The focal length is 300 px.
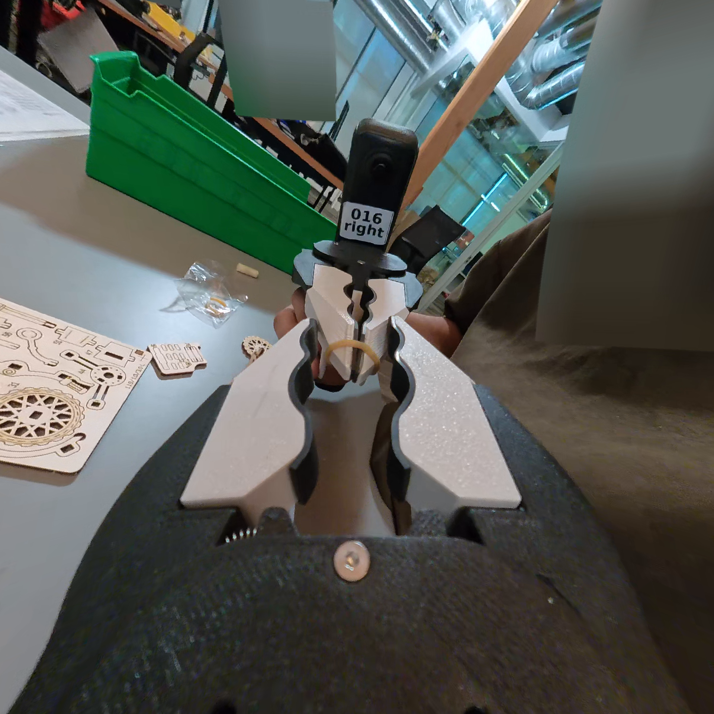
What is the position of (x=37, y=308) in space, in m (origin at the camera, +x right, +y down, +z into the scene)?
(-0.193, -0.029, 0.181)

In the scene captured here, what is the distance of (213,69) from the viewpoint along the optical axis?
3.340 meters

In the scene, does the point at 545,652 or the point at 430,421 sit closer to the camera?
the point at 545,652

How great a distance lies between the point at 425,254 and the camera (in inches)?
86.94

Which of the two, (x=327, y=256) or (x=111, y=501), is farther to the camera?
(x=327, y=256)

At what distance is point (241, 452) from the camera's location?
2.89 inches

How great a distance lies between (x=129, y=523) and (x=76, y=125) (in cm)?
54.3

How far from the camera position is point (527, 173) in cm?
480.6

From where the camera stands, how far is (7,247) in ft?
0.649

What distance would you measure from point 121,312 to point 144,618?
0.233m

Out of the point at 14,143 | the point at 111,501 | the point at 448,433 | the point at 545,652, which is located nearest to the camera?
the point at 545,652

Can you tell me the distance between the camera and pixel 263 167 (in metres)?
0.518

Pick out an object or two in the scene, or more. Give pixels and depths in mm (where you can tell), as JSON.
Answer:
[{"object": "little wooden gear", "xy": [255, 346]}, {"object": "clear plastic baggie", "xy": [211, 295]}, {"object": "grey table", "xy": [116, 247], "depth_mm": 262}, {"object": "green bin", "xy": [185, 185], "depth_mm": 340}, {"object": "big laser-cut wooden sheet", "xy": [50, 390], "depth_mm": 153}, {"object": "yellowish rubber band", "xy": [350, 347]}]

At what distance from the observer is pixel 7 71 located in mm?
365

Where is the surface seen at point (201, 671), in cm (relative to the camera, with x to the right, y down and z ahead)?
(-2.0, 4.1, 3.9)

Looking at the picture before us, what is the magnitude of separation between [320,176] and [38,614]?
5.633 ft

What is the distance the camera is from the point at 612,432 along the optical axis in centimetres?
17.9

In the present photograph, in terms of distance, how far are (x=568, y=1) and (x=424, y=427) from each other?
10.917 feet
